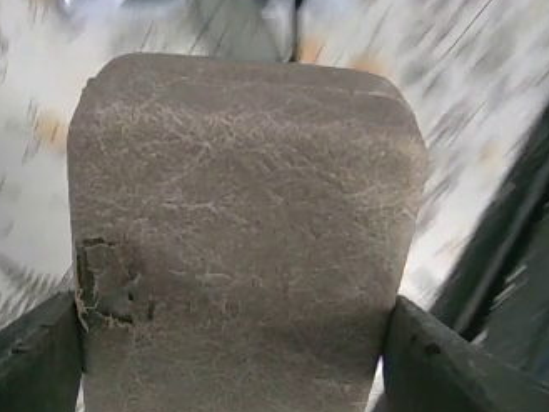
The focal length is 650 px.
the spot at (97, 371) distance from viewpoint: 136 mm
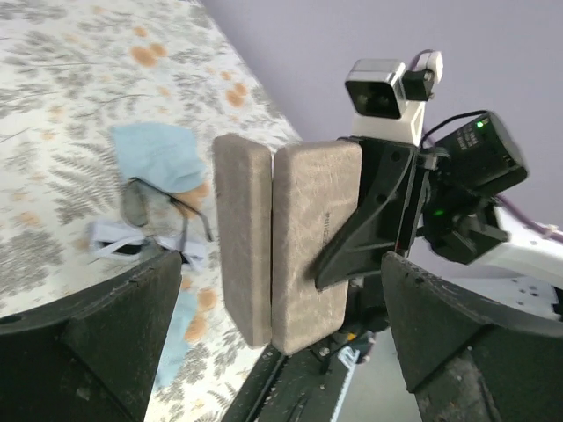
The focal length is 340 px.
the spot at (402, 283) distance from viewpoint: 121 mm
